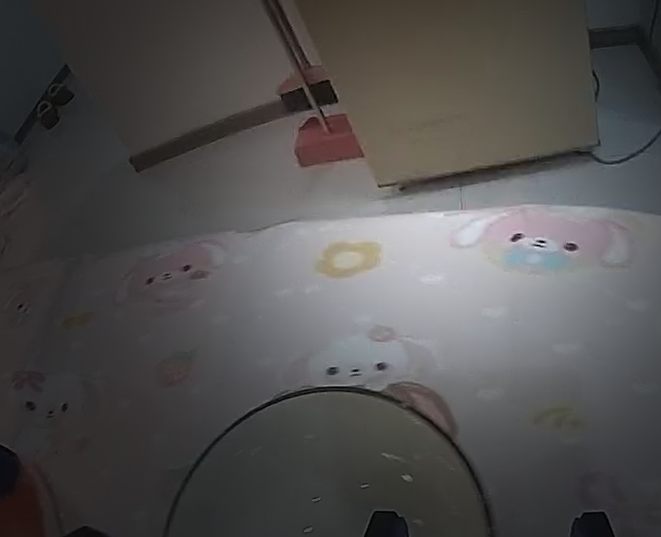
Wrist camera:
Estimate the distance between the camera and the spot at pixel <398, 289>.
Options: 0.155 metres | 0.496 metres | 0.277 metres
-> 0.277 metres
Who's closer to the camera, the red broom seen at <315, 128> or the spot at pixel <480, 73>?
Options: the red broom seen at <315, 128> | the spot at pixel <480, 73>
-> the spot at pixel <480, 73>
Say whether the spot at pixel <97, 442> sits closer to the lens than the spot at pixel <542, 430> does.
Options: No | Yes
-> No
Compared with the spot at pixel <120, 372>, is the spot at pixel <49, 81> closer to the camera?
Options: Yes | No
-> No
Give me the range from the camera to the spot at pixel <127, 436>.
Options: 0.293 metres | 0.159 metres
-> 0.293 metres
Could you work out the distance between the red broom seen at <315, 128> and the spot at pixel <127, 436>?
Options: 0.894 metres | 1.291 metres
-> 1.291 metres
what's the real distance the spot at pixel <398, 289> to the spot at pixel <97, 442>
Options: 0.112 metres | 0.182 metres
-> 0.182 metres
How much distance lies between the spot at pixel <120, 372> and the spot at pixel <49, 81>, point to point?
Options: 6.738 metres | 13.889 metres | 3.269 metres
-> 3.269 metres
